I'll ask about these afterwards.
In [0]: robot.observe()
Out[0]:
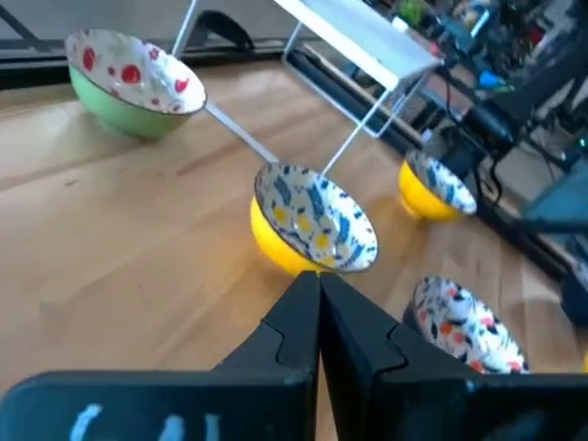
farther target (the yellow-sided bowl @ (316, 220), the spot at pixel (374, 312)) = the yellow-sided bowl @ (316, 220)
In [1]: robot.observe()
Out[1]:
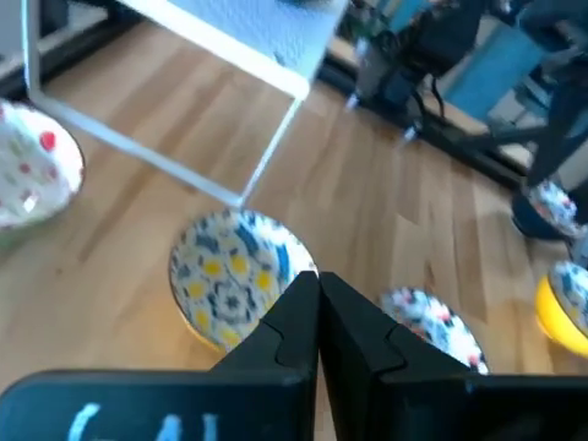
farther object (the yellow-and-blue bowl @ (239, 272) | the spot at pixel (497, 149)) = the spot at pixel (497, 149)
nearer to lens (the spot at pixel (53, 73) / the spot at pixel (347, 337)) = the spot at pixel (347, 337)
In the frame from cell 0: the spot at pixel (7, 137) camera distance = 0.28 metres
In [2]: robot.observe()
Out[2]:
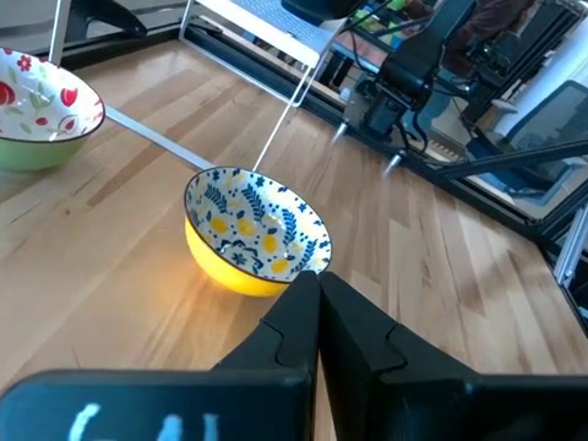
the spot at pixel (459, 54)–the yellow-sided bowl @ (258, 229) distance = 1.71 metres
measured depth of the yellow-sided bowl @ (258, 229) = 0.35 metres
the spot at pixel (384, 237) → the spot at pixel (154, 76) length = 0.36 metres
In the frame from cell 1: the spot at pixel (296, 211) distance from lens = 0.44 metres
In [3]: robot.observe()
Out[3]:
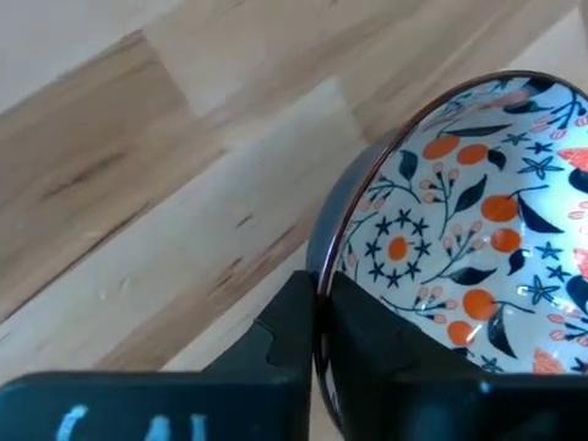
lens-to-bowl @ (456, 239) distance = 0.15 metres
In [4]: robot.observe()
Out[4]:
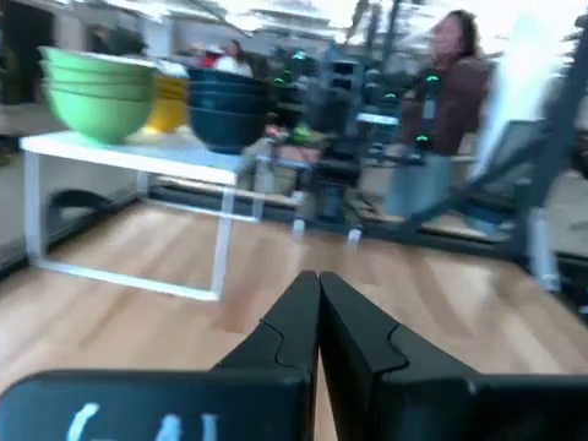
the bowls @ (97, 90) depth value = 0.41 metres
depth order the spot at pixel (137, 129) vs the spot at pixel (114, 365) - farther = the spot at pixel (137, 129)
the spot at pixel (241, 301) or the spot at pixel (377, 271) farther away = the spot at pixel (377, 271)
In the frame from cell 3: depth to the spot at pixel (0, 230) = 0.10 metres
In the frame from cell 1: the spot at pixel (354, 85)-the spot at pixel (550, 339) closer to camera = the spot at pixel (550, 339)
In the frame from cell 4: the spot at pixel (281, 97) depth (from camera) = 0.58 metres
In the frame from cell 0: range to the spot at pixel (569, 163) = 1.66 metres
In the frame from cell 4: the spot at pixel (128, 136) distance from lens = 0.47 metres
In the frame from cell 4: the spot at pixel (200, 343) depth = 0.39 metres
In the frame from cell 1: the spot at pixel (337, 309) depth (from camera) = 0.08 metres
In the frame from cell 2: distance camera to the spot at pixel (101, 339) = 0.23 metres
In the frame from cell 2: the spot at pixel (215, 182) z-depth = 0.32 metres
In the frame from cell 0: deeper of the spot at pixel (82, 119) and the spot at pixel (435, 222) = the spot at pixel (435, 222)
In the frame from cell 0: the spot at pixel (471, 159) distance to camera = 0.68 metres
